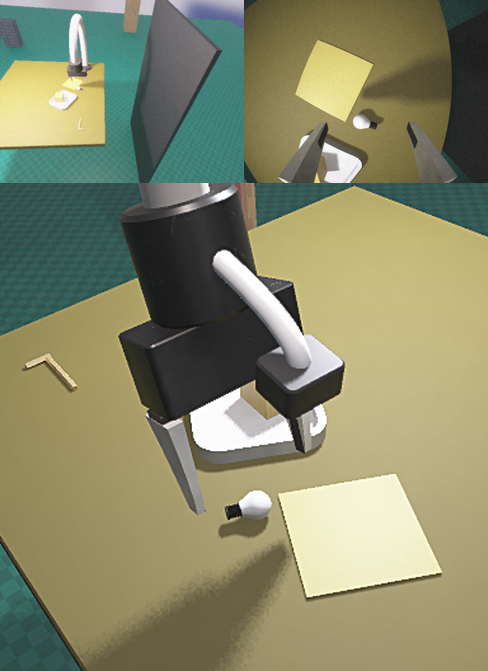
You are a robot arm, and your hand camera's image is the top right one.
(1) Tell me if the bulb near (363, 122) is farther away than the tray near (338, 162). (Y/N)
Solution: N.
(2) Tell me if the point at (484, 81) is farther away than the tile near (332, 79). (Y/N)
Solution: Y.
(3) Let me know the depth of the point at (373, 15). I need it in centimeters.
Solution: Roughly 16.5 cm.
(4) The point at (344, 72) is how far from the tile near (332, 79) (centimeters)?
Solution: Roughly 2.2 cm.
